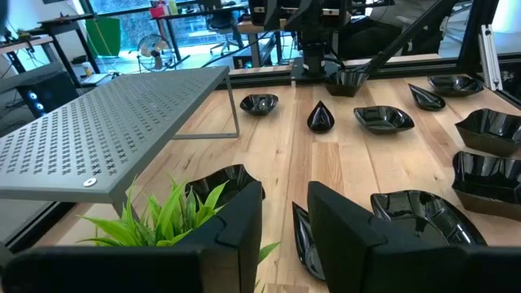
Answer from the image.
end effector tip to the dark plate at (489,130) distance: 0.424 m
